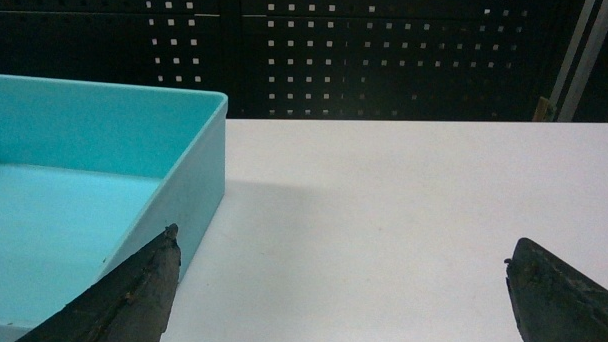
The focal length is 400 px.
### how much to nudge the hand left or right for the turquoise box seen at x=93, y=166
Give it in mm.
About 234 millimetres left, I think.

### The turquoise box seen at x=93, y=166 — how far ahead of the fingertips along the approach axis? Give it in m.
About 0.269 metres, forward only.

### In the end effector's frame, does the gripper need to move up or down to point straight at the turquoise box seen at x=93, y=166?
Shift down.

